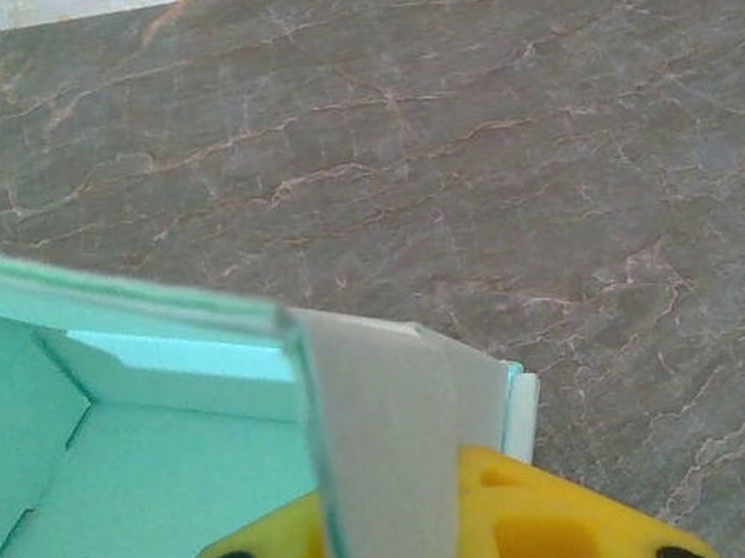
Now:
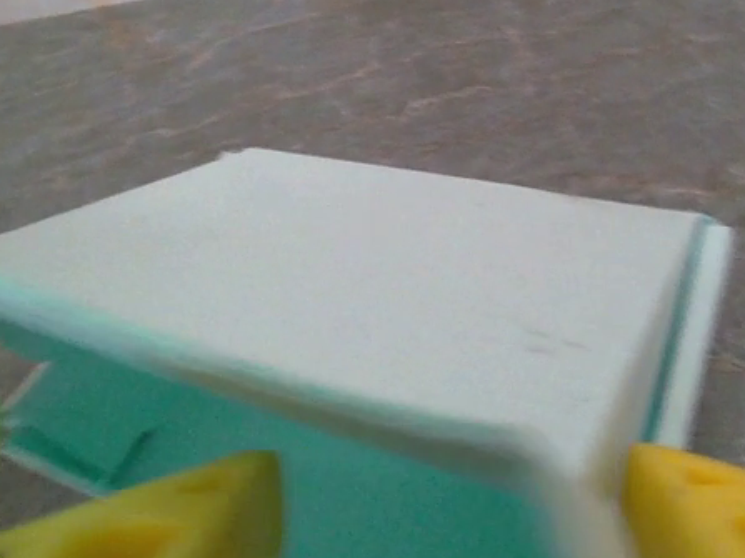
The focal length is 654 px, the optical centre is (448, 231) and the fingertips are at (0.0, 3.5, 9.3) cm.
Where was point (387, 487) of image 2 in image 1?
out of view
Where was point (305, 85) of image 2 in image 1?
[172, 156]
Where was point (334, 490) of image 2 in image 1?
out of view
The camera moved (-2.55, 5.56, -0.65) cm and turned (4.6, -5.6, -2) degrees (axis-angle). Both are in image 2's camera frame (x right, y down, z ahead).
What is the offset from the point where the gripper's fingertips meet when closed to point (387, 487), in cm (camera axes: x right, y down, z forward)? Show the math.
Same point in image 1: out of view, so can't triangulate
Depth ~ 15.5 cm
Right of the camera = (x - centre x) * depth / focal length = (387 - 448) * 15.5 / 654 = -1.4 cm
Down from the camera = (y - centre y) * depth / focal length = (487 - 231) * 15.5 / 654 = 6.1 cm
From the fingertips = (right, down, depth) - fingertips = (-1.4, 6.1, 15.5) - (0.0, 3.5, 9.3) = (-1.4, 2.6, 6.2) cm
Between the fingers? no
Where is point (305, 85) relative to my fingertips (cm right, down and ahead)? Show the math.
Same point in image 1: (172, 156)
Lens distortion: small
With the camera's turn undone = (172, 156) rotated by (-4.6, 5.6, 2) degrees = (248, 202)
Parallax in y = 202 - 85 = 117 px
Pixels from centre = 202 - 231 = -29 px
Depth = (focal length * move down - pixels from centre * move ahead) / parallax = (654 * 5.56 - (-29) * (-0.65)) / 117 = (3636.24 - 18.85) / 117 = 3617.39 / 117 = 30.9 cm
Right of the camera = (x - centre x) * depth / focal length = (305 - 448) * 30.9 / 654 = -6.8 cm
Down from the camera = (y - centre y) * depth / focal length = (85 - 231) * 30.9 / 654 = -6.9 cm
From the fingertips = (right, down, depth) - fingertips = (-6.8, -6.9, 30.9) - (0.0, 3.5, 9.3) = (-6.8, -10.4, 21.6) cm
Between the fingers? no
